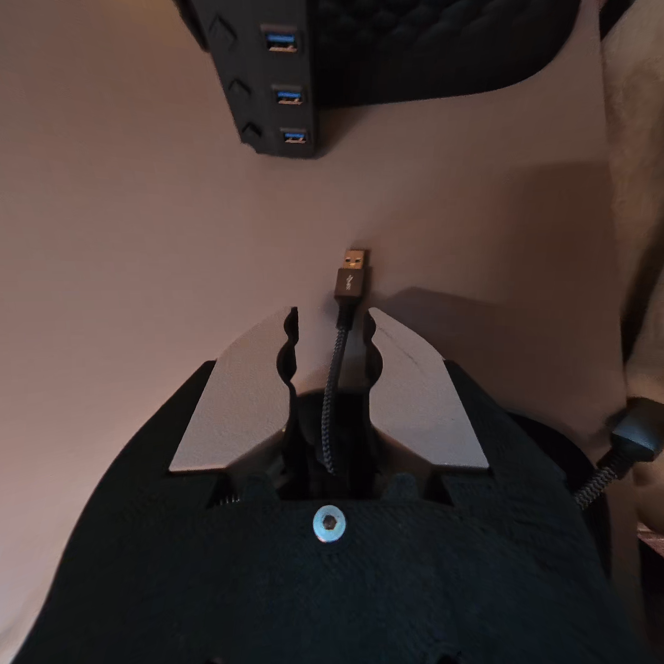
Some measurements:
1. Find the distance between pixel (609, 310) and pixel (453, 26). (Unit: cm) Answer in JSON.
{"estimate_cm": 17.6}
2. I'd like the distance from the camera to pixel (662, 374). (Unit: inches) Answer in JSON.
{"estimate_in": 5.1}
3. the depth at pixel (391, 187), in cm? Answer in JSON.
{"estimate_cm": 17.0}
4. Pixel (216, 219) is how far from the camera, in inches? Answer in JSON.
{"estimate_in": 7.2}
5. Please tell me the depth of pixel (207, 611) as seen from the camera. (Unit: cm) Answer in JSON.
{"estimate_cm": 4.0}
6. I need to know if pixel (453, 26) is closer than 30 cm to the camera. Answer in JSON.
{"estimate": true}
